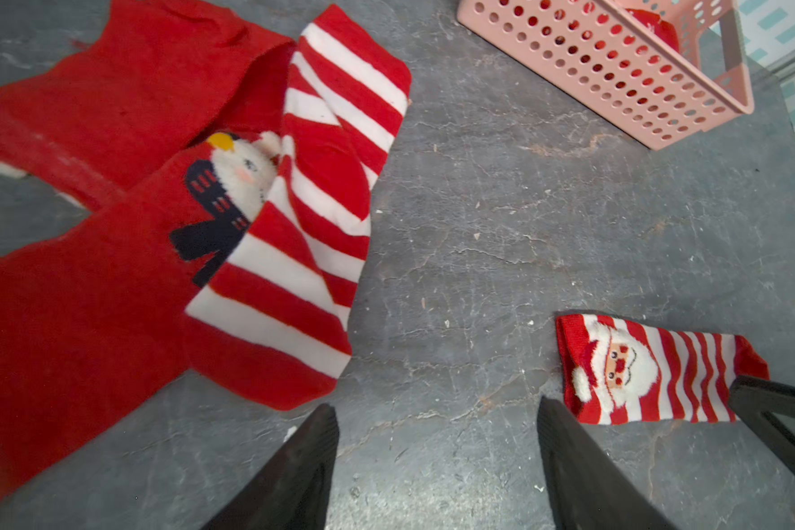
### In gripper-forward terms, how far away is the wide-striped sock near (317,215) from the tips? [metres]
0.099

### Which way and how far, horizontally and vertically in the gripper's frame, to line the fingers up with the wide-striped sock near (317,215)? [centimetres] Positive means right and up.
[-6.6, 2.9]

